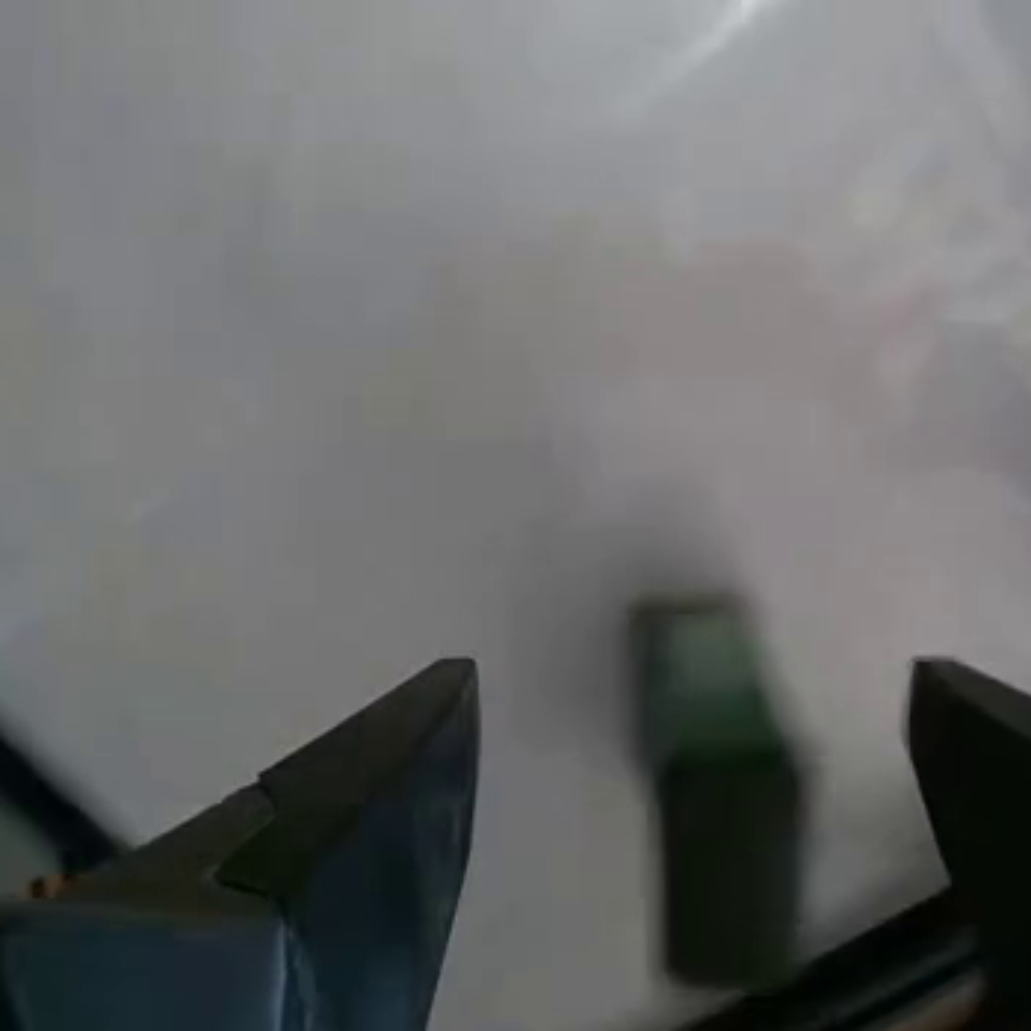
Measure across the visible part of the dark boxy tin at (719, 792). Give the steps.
True size ~ 2.9 cm
Opposite edges: (654, 801), (800, 781)
Size in the image = sqrt((800 - 654)**2 + (801 - 781)**2) = 147 px
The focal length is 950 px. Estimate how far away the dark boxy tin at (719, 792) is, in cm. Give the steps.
Depth = focal length * true size / size in the image = 950 * 2.9 / 147 = 18.7 cm
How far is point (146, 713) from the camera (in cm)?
26.9
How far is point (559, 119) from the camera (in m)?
0.219
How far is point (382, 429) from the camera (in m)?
0.243
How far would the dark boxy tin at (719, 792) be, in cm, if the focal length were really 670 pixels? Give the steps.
Depth = focal length * true size / size in the image = 670 * 2.9 / 147 = 13.2 cm
